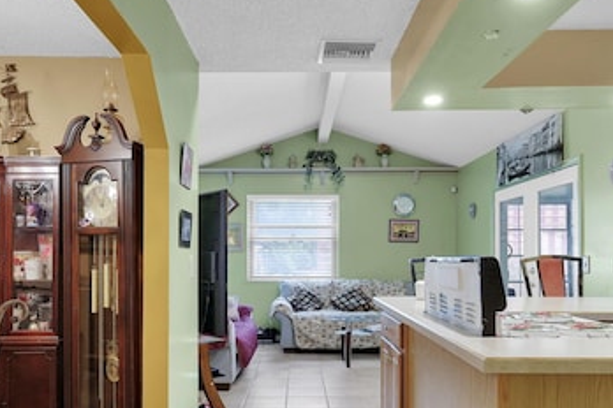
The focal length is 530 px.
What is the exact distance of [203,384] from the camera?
3.71m

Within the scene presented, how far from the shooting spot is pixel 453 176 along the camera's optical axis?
8.01 m

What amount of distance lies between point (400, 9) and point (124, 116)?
173 centimetres

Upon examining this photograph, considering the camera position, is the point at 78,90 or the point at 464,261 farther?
the point at 78,90

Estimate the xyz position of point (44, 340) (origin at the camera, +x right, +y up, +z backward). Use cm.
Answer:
(-146, -77, -283)

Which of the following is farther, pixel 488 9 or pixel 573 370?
pixel 488 9

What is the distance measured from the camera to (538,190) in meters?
5.53

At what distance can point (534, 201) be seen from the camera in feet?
18.4

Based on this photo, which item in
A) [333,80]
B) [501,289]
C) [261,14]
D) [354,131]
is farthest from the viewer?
[354,131]

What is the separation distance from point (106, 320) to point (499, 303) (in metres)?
2.16

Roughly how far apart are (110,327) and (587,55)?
315 cm

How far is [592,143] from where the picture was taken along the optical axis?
458cm

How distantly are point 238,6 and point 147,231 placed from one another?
3.98ft

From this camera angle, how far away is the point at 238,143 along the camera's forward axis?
23.7 ft

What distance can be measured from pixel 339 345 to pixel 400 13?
4522mm

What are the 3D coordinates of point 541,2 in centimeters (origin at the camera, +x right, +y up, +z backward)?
(92, 78, -222)

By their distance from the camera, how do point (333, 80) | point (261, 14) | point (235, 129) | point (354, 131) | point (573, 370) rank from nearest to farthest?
point (573, 370) → point (261, 14) → point (333, 80) → point (235, 129) → point (354, 131)

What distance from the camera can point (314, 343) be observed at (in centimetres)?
646

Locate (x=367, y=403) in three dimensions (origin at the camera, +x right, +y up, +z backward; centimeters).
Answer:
(50, -166, -422)

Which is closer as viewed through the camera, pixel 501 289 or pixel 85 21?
pixel 501 289

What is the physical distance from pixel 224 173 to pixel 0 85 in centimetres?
448

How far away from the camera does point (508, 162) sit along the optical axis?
6.32 m

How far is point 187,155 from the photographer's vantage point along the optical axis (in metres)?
3.08
